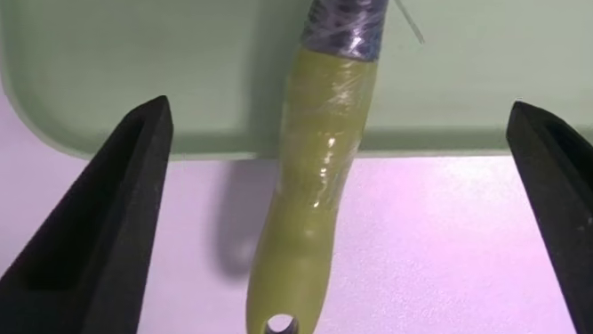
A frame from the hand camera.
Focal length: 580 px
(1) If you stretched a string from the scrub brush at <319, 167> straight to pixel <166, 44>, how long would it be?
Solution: 2.9 in
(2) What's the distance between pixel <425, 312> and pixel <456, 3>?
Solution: 5.2 in
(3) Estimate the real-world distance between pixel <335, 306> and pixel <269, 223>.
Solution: 2.9 in
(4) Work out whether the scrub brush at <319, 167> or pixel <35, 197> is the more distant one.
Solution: Pixel <35, 197>
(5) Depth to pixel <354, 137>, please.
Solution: 7.5 in
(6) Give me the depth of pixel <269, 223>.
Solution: 7.8 in
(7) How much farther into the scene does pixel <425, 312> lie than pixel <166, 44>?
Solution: 1.9 in
